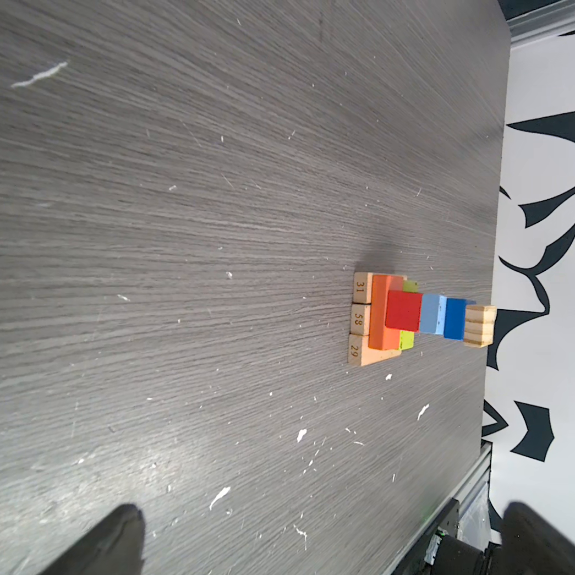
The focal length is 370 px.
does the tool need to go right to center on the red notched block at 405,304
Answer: Yes.
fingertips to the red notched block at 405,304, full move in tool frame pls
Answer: 7.5 cm to the right, 3.9 cm down, 21.0 cm forward.
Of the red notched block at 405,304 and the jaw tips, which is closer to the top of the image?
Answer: The red notched block at 405,304.
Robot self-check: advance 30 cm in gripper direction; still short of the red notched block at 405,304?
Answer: No.
